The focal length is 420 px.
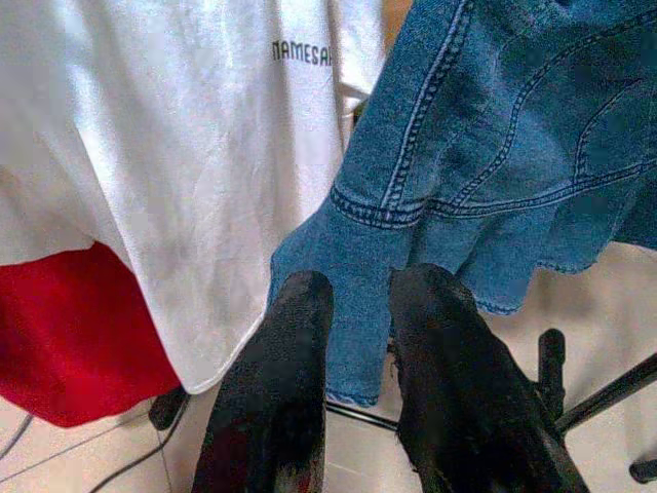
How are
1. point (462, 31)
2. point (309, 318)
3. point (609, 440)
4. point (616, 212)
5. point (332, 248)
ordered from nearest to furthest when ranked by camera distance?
point (309, 318), point (462, 31), point (332, 248), point (616, 212), point (609, 440)

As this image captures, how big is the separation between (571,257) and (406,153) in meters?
0.270

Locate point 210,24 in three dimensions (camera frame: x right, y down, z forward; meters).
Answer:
(-0.095, -0.175, 0.336)

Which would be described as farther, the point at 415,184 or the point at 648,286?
the point at 648,286

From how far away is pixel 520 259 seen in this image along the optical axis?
1.035ft

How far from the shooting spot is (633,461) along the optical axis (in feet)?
2.176

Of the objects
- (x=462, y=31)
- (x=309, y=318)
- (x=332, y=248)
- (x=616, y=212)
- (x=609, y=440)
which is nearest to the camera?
(x=309, y=318)

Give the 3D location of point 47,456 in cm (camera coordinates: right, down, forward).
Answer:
(-47.2, 36.6, 69.7)

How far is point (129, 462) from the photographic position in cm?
68.5

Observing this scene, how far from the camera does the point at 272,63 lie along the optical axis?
0.384 m

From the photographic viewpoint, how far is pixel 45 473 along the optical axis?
0.682 meters

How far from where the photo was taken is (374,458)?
2.230 ft

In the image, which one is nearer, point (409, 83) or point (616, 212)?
point (409, 83)

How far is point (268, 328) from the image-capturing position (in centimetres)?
7.2

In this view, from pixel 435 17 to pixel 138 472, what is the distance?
786 millimetres

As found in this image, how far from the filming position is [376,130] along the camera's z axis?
0.168 meters

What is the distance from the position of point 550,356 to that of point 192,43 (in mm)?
758

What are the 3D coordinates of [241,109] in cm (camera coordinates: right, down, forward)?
(-8.1, -12.2, 38.9)

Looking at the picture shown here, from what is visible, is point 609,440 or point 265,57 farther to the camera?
point 609,440

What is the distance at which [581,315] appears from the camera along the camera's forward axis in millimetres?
805

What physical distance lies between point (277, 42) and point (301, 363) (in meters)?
0.372

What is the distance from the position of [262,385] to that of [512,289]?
0.319 metres

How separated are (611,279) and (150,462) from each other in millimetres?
935
